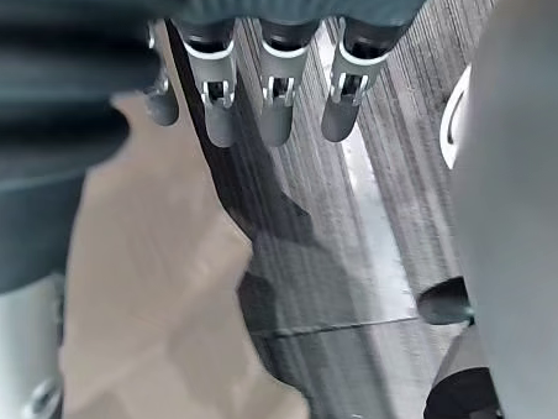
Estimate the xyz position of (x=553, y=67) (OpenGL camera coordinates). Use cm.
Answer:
(7.3, 3.8, -10.6)

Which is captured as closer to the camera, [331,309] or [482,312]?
[482,312]

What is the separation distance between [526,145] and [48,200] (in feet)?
0.388

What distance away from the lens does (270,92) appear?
171mm

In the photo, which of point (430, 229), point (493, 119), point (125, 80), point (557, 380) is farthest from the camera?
point (430, 229)

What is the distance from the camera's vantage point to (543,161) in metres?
0.105

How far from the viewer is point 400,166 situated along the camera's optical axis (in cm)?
66.7

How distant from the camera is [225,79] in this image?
0.524 feet

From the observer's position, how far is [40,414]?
0.232 feet

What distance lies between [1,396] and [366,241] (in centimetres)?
68.2

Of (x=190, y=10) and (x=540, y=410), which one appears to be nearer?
(x=190, y=10)

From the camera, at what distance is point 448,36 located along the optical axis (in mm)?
616

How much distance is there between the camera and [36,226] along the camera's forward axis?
57 millimetres

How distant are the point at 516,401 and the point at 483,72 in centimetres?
10.1

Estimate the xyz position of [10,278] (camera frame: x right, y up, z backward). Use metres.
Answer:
(-0.043, -0.011, -0.057)

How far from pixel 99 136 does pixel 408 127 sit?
653mm

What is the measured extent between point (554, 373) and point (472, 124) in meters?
0.077

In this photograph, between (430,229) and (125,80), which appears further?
(430,229)

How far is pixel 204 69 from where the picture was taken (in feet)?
0.497

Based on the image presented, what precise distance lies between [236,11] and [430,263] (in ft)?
2.227

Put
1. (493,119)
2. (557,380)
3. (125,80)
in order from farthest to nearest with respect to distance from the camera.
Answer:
1. (493,119)
2. (557,380)
3. (125,80)

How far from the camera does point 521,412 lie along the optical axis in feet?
0.362

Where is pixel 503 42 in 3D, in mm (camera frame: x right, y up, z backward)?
(68, 51, -122)
